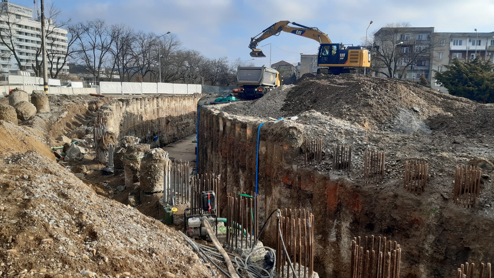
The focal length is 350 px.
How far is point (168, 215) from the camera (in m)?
7.102
